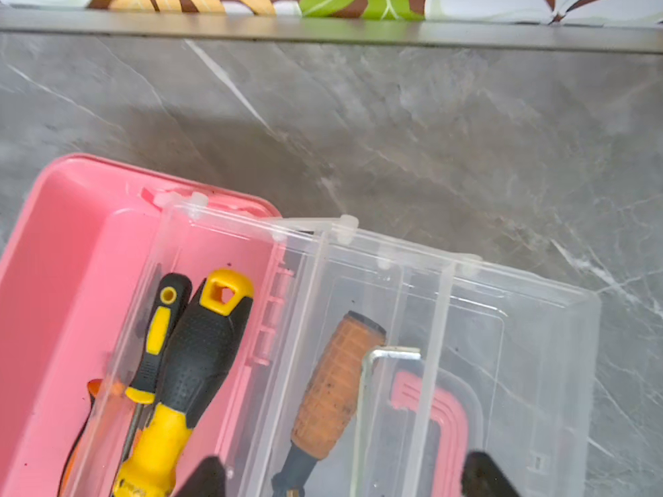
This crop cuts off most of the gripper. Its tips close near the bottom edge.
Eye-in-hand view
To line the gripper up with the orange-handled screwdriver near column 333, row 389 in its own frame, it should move 0.2 cm left and 7.3 cm down.
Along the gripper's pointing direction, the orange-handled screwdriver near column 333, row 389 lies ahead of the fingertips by 9.7 cm.
